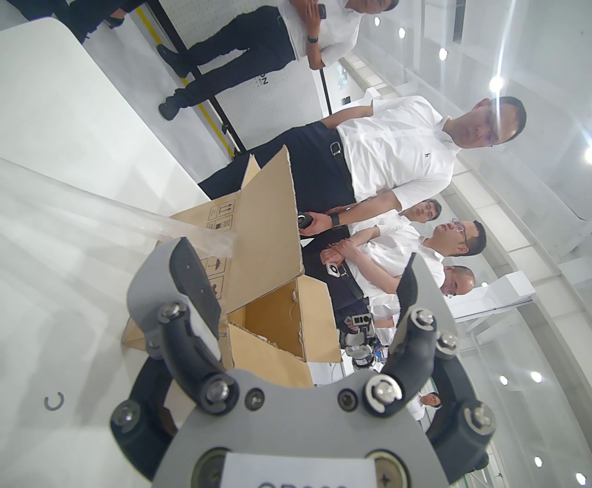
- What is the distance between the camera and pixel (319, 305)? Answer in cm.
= 60.8
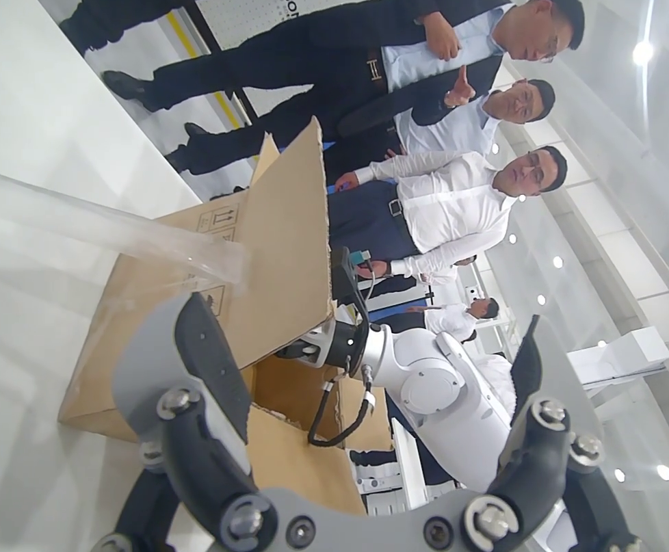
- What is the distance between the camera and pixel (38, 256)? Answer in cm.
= 31.3
